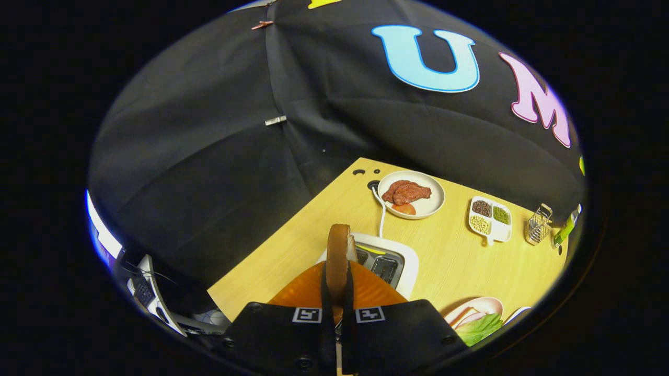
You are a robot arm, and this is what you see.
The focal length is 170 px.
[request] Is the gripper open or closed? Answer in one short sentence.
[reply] The gripper looks closed, or nearly so, around a brown slice-like item.
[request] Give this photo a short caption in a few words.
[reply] Gripper over a table of food
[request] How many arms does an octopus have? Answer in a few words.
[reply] Eight arms
[request] Distance of pixel column 290, row 96 from the lens (centimetres)? Leave out the unit.
[reply] 60
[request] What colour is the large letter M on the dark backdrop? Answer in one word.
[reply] Pink
